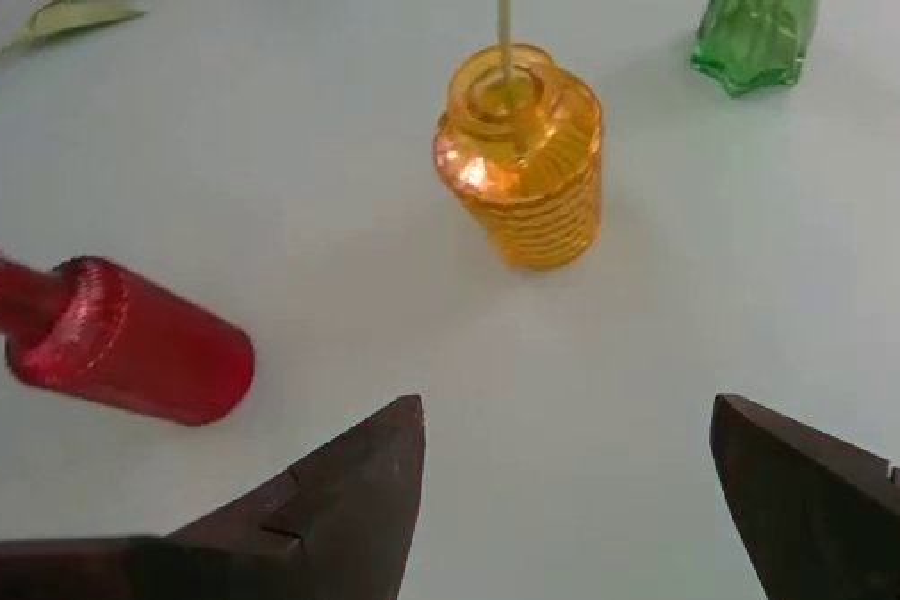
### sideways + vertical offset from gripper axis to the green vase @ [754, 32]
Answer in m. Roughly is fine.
right: 0.10 metres / up: 0.09 metres

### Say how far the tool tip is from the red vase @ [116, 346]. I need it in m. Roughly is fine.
0.21 metres

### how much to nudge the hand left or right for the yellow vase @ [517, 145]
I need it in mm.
left: 14 millimetres

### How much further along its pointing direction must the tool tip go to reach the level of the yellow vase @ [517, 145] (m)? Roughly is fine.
0.14 metres

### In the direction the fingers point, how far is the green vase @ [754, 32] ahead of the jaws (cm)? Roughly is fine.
22 centimetres

